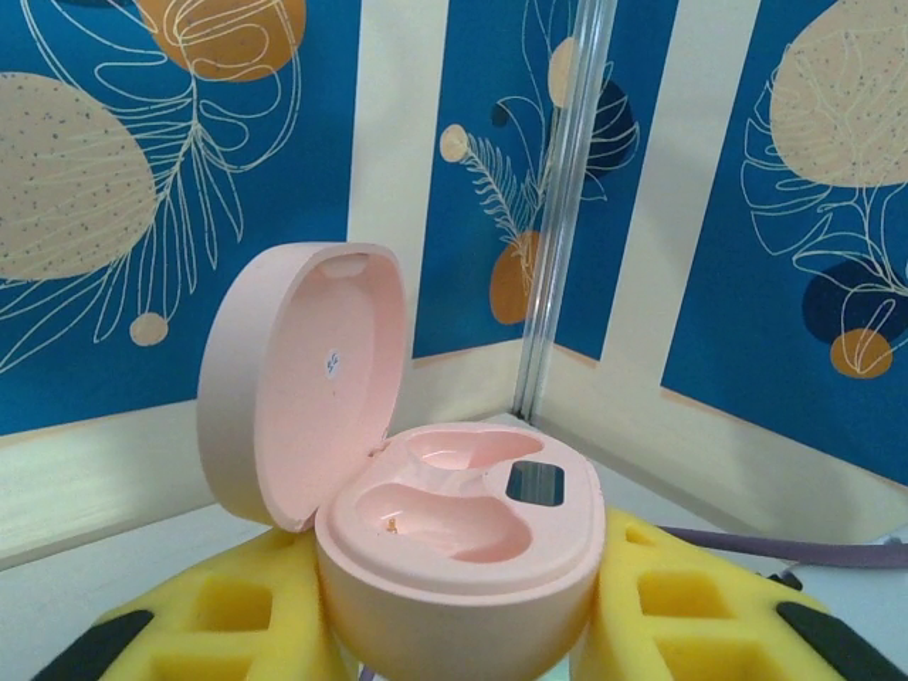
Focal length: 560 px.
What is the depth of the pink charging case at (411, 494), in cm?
6.8
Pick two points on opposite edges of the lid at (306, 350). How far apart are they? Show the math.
Actual size ≈ 3.7 cm
Opposite edges: (264, 521), (333, 244)
Apparent size = √((333 − 264)² + (521 − 244)²) = 285 px
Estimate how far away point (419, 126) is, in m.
0.71
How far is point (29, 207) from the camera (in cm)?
47.2
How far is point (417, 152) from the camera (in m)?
0.72
